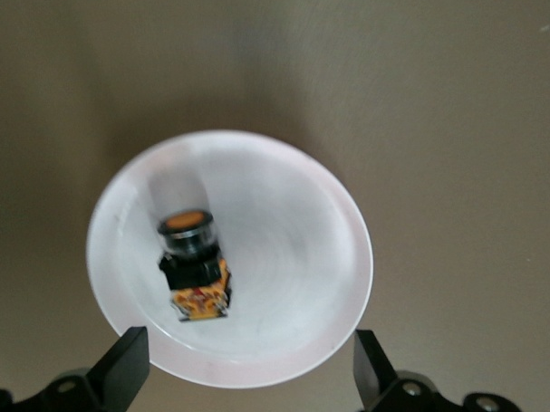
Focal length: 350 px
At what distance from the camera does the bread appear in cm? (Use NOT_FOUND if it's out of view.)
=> NOT_FOUND
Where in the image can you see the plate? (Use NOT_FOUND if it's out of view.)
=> column 294, row 255
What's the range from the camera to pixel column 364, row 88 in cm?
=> I'd say 20.8 centimetres.
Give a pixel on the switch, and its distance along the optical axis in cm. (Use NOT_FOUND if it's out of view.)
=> column 193, row 263, 20.7 centimetres
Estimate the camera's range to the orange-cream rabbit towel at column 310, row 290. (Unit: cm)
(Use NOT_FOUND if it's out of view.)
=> NOT_FOUND
